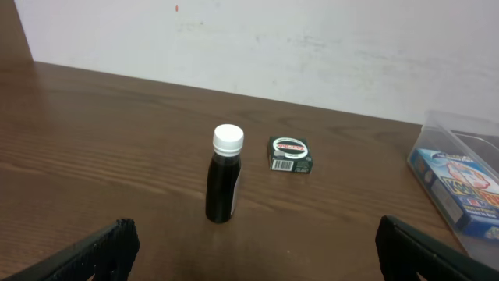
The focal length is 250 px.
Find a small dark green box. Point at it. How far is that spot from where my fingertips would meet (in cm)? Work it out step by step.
Where the fingertips would meet: pixel (248, 230), depth ≈ 9.5 cm
Small dark green box: pixel (290, 157), depth ≈ 37.9 cm
Ahead = object depth - fingertip depth = 37.9 - 9.5 = 28.4 cm
Right of the fingertips ≈ 6.0 cm
Down from the fingertips ≈ -1.0 cm
Straight-line distance = sqrt(ahead^2 + right^2 + down^2) = sqrt(28.4^2 + 6.0^2 + (-1.0)^2) = 29.0 cm
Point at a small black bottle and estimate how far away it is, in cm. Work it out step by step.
Pixel: (224, 172)
Opposite edges: (208, 171), (238, 175)
Size in pixels = sqrt((238 - 208)^2 + (175 - 171)^2) = 30 px
Actual size ≈ 3.1 cm
Depth = focal length * actual size / size in pixels = 250 * 3.1 / 30 = 25.8 cm
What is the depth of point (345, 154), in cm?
45.5
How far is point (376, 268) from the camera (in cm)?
27.3
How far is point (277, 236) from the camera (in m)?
0.290
